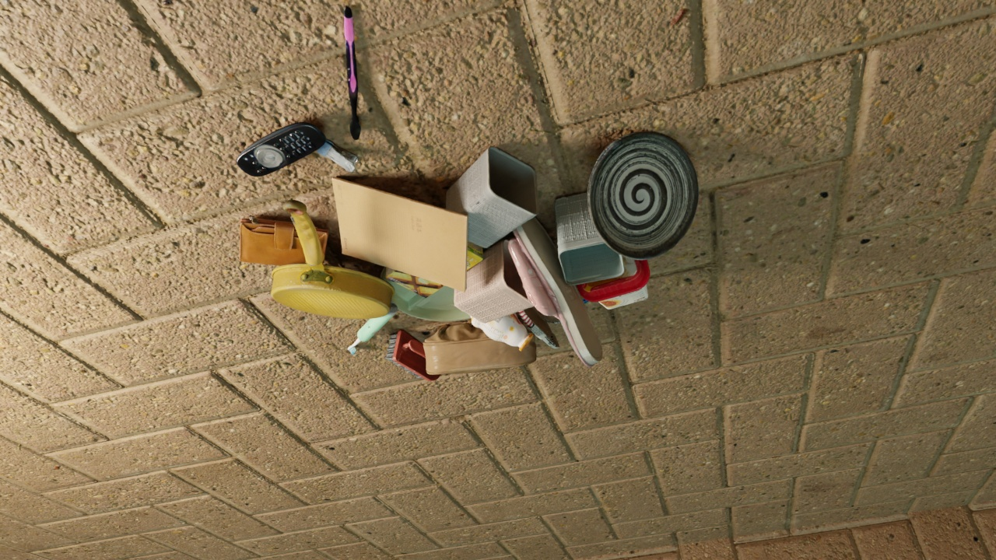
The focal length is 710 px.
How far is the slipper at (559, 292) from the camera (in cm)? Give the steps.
Edges: (525, 222), (597, 363)
True span across the line of sight ≈ 24.2 cm
Span in the image = √((597 − 525)² + (363 − 222)²) = 158 px
Distance = focal length × true span / span in the image = 710 × 24.2 / 158 = 108.7 cm
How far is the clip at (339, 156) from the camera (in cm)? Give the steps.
Edges: (318, 148), (355, 169)
True span across the line of sight ≈ 5.8 cm
Span in the image = √((355 − 318)² + (169 − 148)²) = 43 px
Distance = focal length × true span / span in the image = 710 × 5.8 / 43 = 95.8 cm
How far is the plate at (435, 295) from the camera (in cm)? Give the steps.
Edges: (381, 277), (482, 252)
True span across the line of sight ≈ 17.7 cm
Span in the image = √((482 − 381)² + (277 − 252)²) = 104 px
Distance = focal length × true span / span in the image = 710 × 17.7 / 104 = 120.8 cm
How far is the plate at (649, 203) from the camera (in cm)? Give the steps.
Edges: (641, 132), (641, 259)
True span across the line of sight ≈ 18.0 cm
Span in the image = 259 − 132 = 127 px
Distance = focal length × true span / span in the image = 710 × 18.0 / 127 = 100.6 cm
